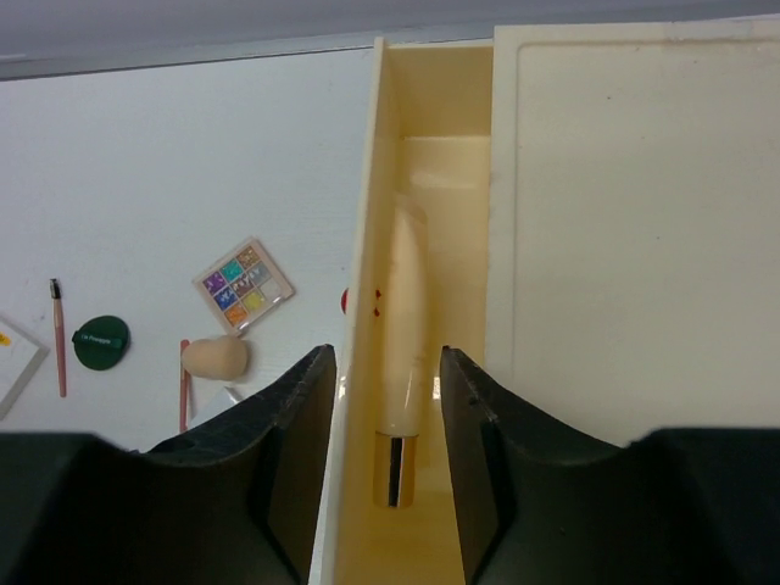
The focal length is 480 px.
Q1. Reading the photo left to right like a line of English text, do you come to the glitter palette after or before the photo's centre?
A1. Before.

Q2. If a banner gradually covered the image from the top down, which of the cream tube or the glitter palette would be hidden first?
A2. The glitter palette.

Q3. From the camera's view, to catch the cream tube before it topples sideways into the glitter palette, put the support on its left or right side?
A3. Left.

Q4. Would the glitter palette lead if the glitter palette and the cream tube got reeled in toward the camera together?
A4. No.

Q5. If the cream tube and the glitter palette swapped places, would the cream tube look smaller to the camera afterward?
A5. Yes.

